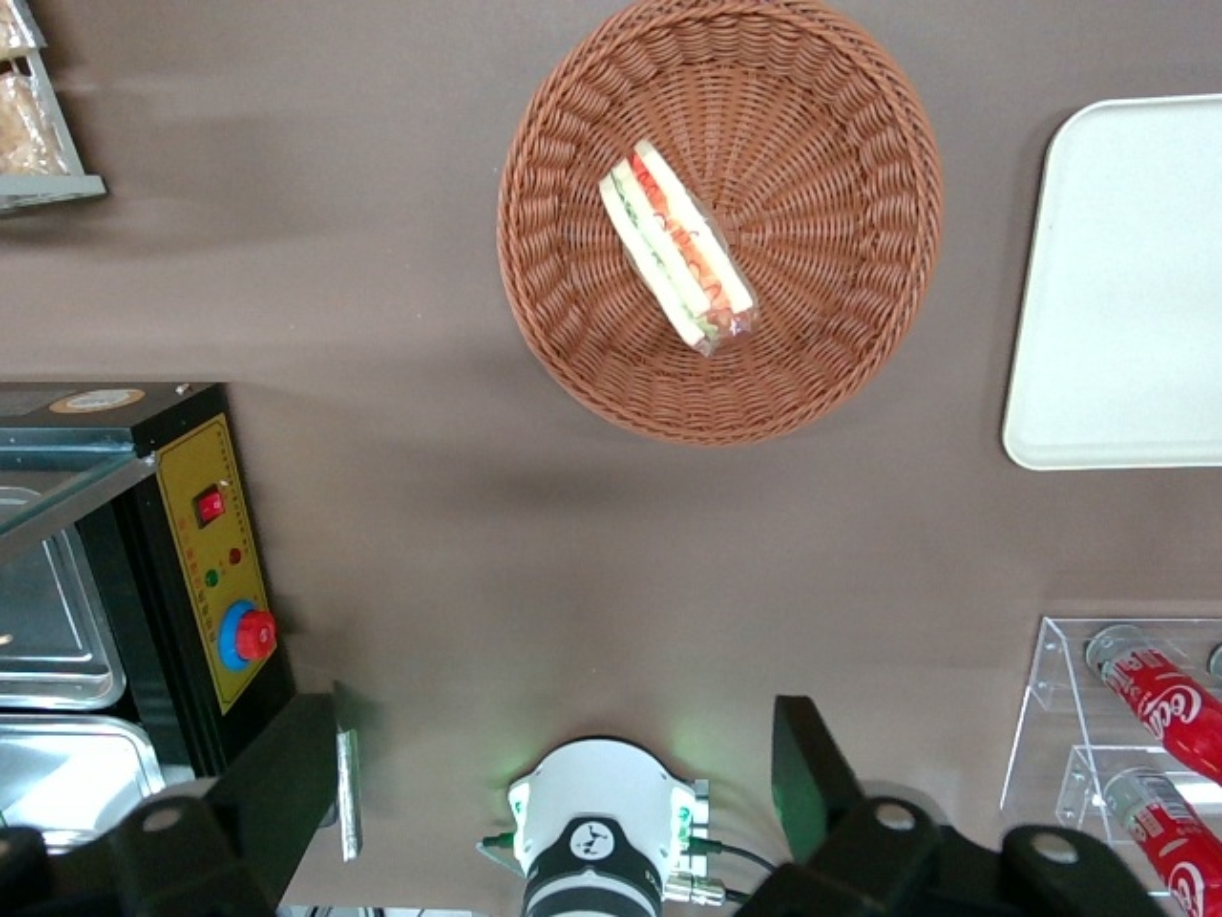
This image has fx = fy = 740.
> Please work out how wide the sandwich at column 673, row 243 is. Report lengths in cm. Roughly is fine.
5 cm.
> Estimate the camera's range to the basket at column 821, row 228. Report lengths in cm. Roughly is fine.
52 cm.
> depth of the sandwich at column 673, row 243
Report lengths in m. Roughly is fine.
0.46 m.
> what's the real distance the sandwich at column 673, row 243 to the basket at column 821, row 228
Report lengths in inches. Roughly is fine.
5 in.
